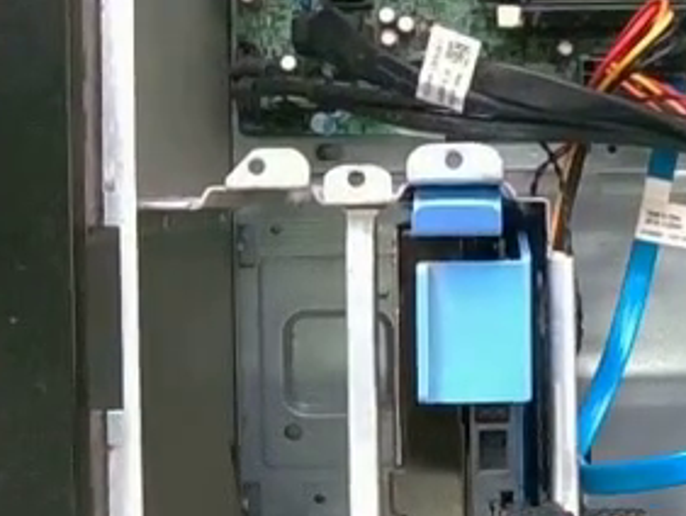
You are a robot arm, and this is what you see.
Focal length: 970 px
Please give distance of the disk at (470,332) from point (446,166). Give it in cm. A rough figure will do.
About 3 cm.

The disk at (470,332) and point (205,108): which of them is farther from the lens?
Point (205,108).

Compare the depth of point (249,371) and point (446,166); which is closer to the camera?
Point (446,166).

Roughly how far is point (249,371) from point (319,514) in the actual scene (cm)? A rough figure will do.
About 5 cm.

